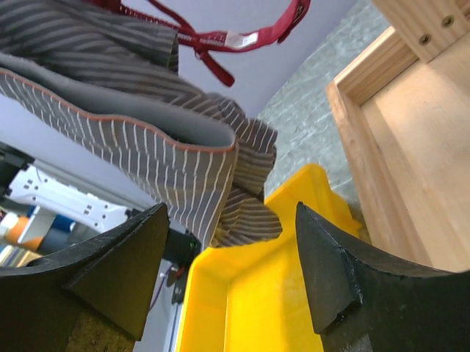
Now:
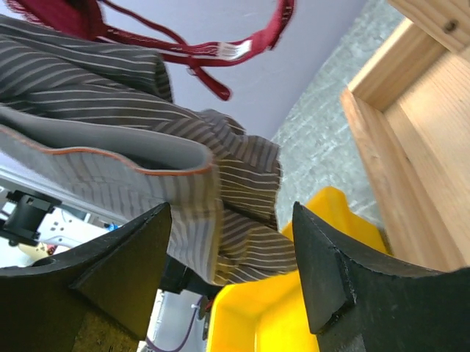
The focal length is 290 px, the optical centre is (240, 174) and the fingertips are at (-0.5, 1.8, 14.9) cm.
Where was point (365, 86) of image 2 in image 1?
[349, 81]
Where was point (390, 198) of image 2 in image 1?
[364, 173]
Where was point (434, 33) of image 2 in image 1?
[411, 43]
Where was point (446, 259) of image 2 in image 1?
[402, 223]
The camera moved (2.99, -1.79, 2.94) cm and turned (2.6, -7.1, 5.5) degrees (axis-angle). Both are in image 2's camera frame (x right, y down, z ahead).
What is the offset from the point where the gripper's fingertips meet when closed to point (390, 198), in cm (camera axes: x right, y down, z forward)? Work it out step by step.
Same point in image 1: (364, 173)
Lens distortion: small
With the camera's turn undone = (364, 173) rotated by (-2.6, 7.1, -5.5) degrees = (409, 172)
Shift in y = 172 - 198 = -26 px
Pixels from centre = 172 - 174 = -2 px
Depth = (focal length * move down - pixels from centre * move ahead) / shift = (290 * (-1.79) - (-2) * 2.94) / (-26) = (-519.1 - (-5.88)) / (-26) = -513.22 / (-26) = 19.7 cm
Right of the camera = (x - centre x) * depth / focal length = (390 - 240) * 19.7 / 290 = 10.2 cm
Down from the camera = (y - centre y) * depth / focal length = (198 - 174) * 19.7 / 290 = 1.6 cm
From the fingertips = (right, down, depth) - fingertips = (10.2, 1.6, 19.7) - (-0.5, 1.8, 14.9) = (10.7, -0.2, 4.8) cm
Between the fingers? no
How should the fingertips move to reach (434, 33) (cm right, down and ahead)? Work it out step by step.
Same point in image 1: (411, 43)
Lens distortion: small
With the camera's turn undone = (411, 43) rotated by (-2.6, 7.1, -5.5) degrees = (445, 30)
Shift in x = 445 - 434 = 11 px
Pixels from centre = 445 - 240 = 205 px
Depth = (focal length * move right - pixels from centre * move ahead) / shift = (290 * 2.99 - 205 * 2.94) / 11 = (867.1 - 602.7) / 11 = 264.4 / 11 = 24.0 cm
Right of the camera: about 16.3 cm
Down from the camera: about -11.9 cm
From the fingertips = (right, down, depth) - fingertips = (16.3, -11.9, 24.0) - (-0.5, 1.8, 14.9) = (16.8, -13.7, 9.1) cm
Between the fingers? no
